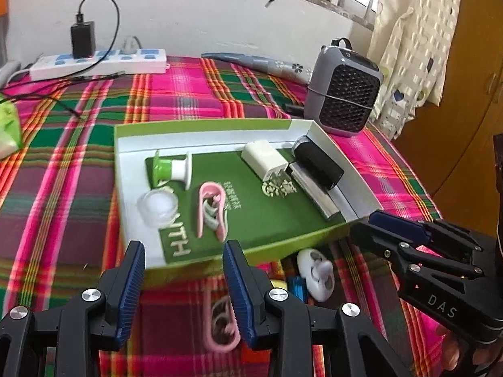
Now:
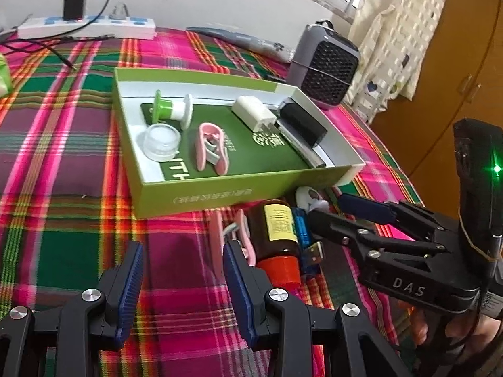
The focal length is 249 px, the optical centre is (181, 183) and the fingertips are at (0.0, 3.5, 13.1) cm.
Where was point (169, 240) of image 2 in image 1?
[162, 311]
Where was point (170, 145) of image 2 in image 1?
[168, 214]
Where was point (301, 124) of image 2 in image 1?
[316, 166]
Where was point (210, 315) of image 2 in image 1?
out of view
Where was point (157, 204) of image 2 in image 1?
[153, 277]
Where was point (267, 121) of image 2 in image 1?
[278, 169]
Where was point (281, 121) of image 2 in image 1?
[294, 164]
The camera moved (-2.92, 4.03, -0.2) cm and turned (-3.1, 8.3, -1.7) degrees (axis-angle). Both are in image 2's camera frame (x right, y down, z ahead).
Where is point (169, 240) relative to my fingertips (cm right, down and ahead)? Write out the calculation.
In image 1: (162, 311)
Lens distortion: too large to triangulate
Depth ≈ 15.3 cm
Right of the camera = (x - centre x) * depth / focal length = (169 - 181) * 15.3 / 249 = -0.7 cm
Down from the camera = (y - centre y) * depth / focal length = (240 - 183) * 15.3 / 249 = 3.5 cm
Offset = (right, down, depth) - fingertips = (-0.7, 3.5, 15.3) - (0.0, 3.5, 13.1) = (-0.7, 0.0, 2.2) cm
Between the fingers? no
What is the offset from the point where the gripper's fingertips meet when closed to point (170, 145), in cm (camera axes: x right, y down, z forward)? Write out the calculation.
In image 1: (168, 214)
Lens distortion: small
Corrected for the turn = (168, 214) rotated by (3.1, -8.3, 1.7) degrees = (131, 200)
Disparity in y = 200 - 145 = 55 px
Pixels from centre = 200 - 183 = 17 px
Depth = (focal length * move down - pixels from centre * move ahead) / disparity = (249 * 4.03 - 17 * (-0.2)) / 55 = (1003.47 - (-3.4)) / 55 = 1006.87 / 55 = 18.3 cm
Right of the camera = (x - centre x) * depth / focal length = (170 - 181) * 18.3 / 249 = -0.8 cm
Down from the camera = (y - centre y) * depth / focal length = (145 - 183) * 18.3 / 249 = -2.8 cm
Offset = (right, down, depth) - fingertips = (-0.8, -2.8, 18.3) - (0.0, 3.5, 13.1) = (-0.8, -6.3, 5.2) cm
Between the fingers? no
